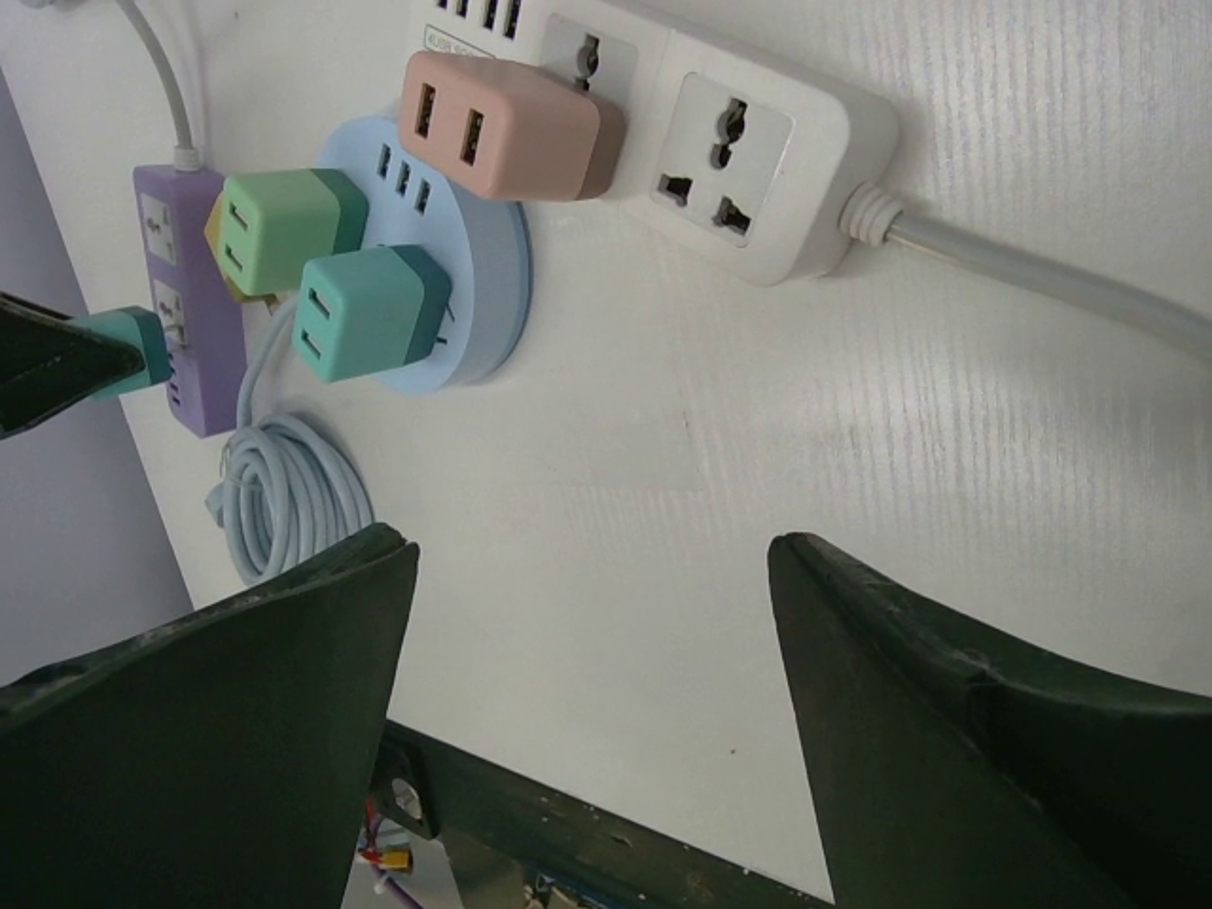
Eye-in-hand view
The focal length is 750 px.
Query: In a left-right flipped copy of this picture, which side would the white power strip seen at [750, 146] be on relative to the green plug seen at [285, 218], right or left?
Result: left
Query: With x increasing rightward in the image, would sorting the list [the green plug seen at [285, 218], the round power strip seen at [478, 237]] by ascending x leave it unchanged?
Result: yes
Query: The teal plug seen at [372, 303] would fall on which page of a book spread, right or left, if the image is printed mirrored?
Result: right
